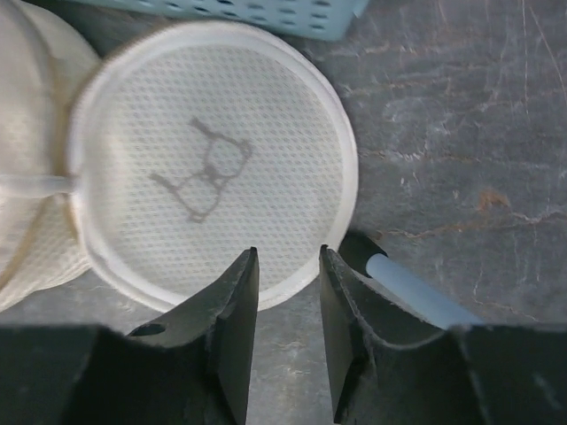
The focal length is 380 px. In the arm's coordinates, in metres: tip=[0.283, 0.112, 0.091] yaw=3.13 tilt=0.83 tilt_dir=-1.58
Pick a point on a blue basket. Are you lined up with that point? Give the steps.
Blue basket: pixel (299, 19)
Spot straight below the gripper: (290, 236)
Offset right in the image ~ 0.005 m
Offset up in the image ~ 0.110 m
Image right, in the arm's axes = (cos(yaw), sin(yaw)) = (cos(3.13), sin(3.13)) = (-1.000, 0.012)
Image up, in the arm's axes = (-sin(yaw), cos(yaw)) = (-0.012, -1.000)
Move = offset right * image right + offset up * image up = 0.005 * (-1.000, 0.012) + 0.110 * (-0.012, -1.000) = (-0.006, -0.110) m
New position = tip + move = (0.283, 0.112) + (-0.006, -0.110) = (0.277, 0.002) m
Distance to move = sqrt((-0.006)**2 + (-0.110)**2) = 0.110 m
Lined up (within 0.02 m)? 0.110 >= 0.02, so no
